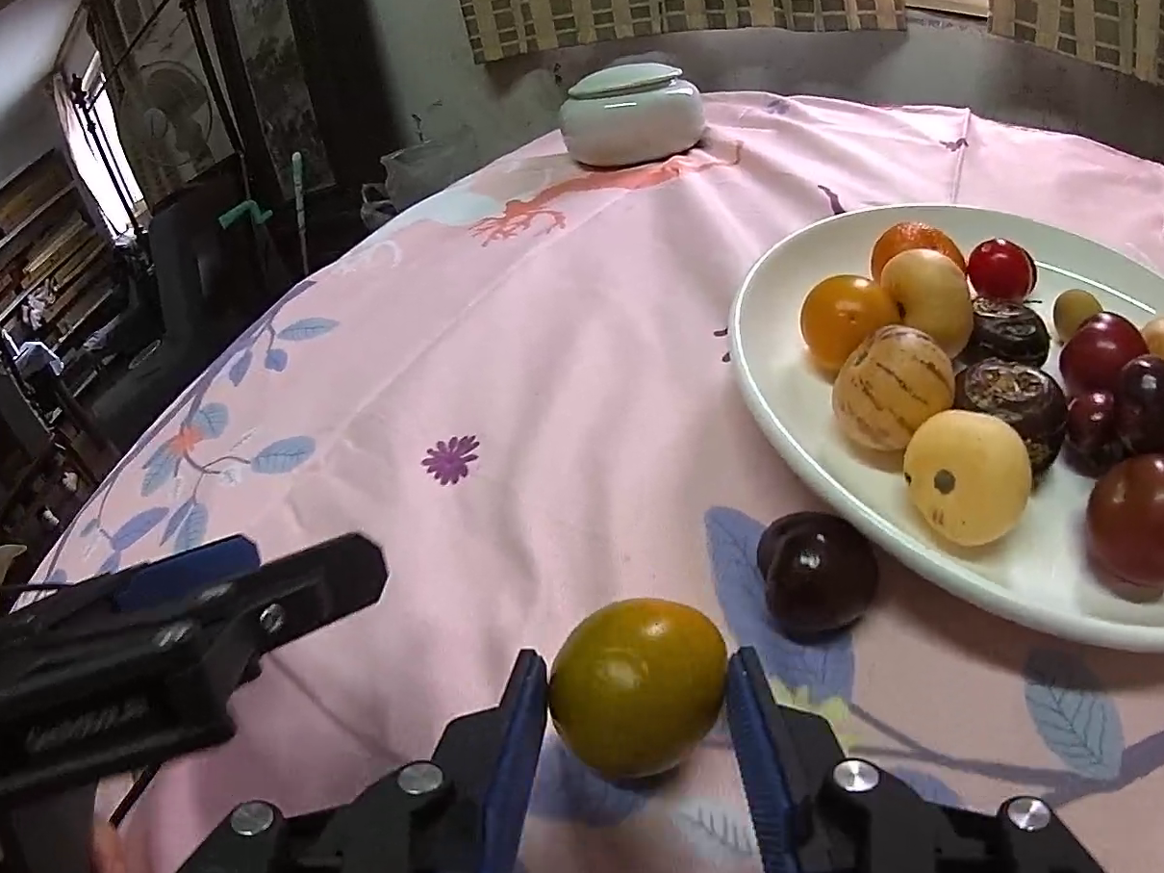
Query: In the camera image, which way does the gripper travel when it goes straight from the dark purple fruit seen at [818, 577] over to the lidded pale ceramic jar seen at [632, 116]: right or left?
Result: left
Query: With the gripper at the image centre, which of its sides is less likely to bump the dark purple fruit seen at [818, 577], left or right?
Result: left
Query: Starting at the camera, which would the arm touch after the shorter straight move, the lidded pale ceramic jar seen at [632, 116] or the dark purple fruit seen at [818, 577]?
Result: the dark purple fruit
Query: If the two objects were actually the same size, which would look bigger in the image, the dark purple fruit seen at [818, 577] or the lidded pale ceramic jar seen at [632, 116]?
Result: the dark purple fruit
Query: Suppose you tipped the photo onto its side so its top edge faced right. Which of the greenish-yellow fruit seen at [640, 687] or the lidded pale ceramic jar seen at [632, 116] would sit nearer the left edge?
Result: the greenish-yellow fruit
